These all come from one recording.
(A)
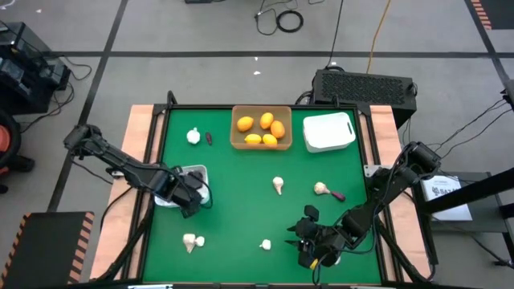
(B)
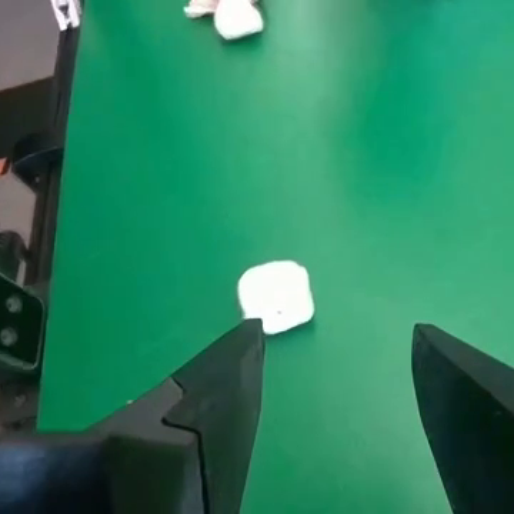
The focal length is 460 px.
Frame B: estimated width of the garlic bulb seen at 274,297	0.03 metres
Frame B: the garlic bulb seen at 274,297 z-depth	0.21 metres
